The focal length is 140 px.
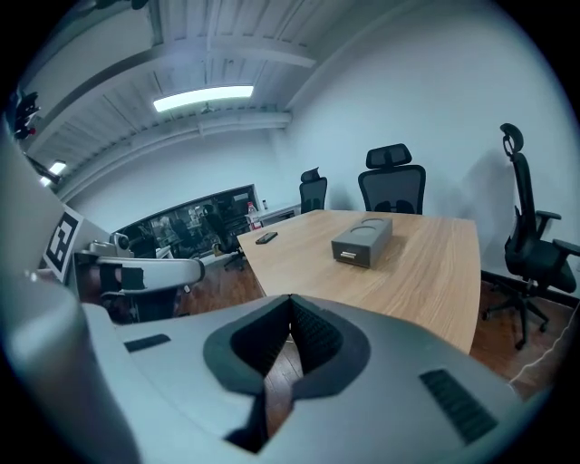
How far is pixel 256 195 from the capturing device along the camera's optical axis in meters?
2.913

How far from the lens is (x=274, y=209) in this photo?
2.330m

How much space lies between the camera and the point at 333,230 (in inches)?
26.10

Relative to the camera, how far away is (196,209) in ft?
8.206

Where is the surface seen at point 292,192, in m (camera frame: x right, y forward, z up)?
(0.060, 3.020, 0.851)

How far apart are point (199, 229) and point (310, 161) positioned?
260.2 cm

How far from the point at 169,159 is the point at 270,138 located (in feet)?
7.106

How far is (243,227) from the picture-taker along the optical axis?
9.874 feet

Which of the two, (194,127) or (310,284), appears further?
(194,127)

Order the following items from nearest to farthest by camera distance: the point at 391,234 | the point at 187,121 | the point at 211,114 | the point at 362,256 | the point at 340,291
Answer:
1. the point at 340,291
2. the point at 362,256
3. the point at 391,234
4. the point at 187,121
5. the point at 211,114

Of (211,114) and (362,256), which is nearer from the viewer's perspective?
(362,256)

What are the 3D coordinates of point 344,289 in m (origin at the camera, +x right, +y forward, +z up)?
(0.123, 0.280, -0.133)

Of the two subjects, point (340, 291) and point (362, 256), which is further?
point (362, 256)

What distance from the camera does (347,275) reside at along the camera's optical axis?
1.052 feet

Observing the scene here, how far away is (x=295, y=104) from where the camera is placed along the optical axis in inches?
77.82

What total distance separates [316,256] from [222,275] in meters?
2.136

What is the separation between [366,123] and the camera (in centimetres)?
118.3

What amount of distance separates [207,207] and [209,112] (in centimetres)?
194.9

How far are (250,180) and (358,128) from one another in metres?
2.232

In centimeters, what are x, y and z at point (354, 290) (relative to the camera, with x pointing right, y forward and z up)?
(14.2, 26.8, -13.1)

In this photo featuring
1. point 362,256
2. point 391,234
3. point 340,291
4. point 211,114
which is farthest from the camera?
point 211,114

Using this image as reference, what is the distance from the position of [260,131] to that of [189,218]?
2.422 m

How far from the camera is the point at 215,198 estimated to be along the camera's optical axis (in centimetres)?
263.0
